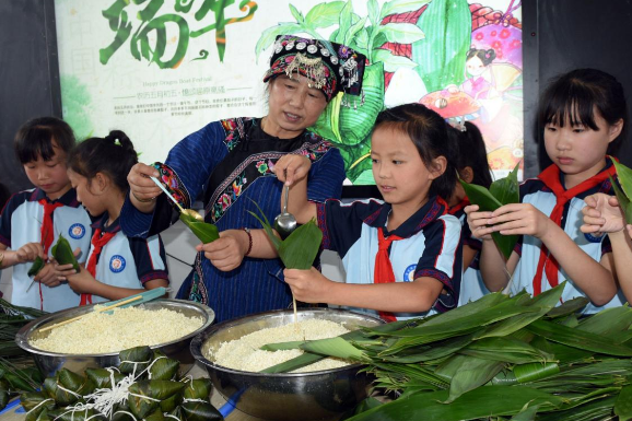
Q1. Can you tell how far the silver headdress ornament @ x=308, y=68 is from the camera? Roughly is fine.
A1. approximately 1.71 m

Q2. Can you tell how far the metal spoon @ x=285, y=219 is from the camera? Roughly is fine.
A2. approximately 1.60 m

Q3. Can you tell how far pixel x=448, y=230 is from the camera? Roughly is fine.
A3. approximately 1.63 m

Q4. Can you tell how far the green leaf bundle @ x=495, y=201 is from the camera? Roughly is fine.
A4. approximately 1.52 m

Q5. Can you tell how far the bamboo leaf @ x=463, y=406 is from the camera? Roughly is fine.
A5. approximately 1.12 m

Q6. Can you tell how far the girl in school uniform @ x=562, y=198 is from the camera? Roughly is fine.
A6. approximately 1.74 m

